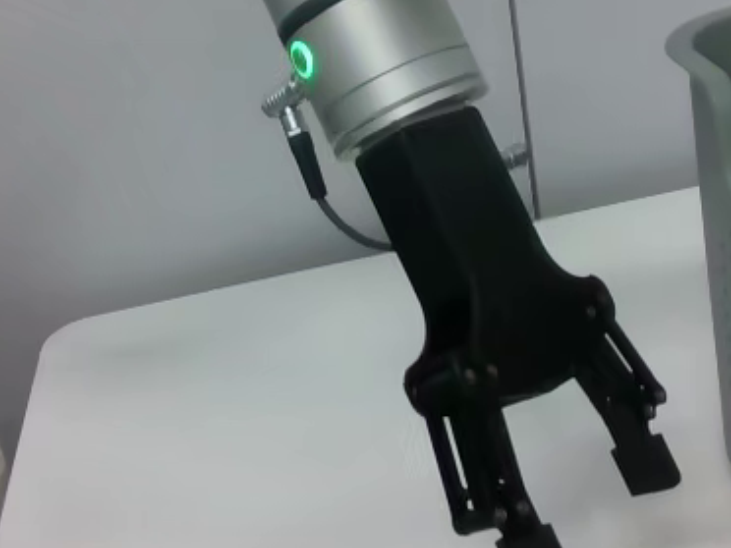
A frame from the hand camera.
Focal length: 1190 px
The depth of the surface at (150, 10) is 71 centimetres.
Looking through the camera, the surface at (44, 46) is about 71 centimetres away.
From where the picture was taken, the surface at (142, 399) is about 66 centimetres away.
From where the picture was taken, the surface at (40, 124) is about 74 centimetres away.
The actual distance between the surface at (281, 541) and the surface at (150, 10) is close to 34 centimetres.
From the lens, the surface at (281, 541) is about 53 centimetres away.
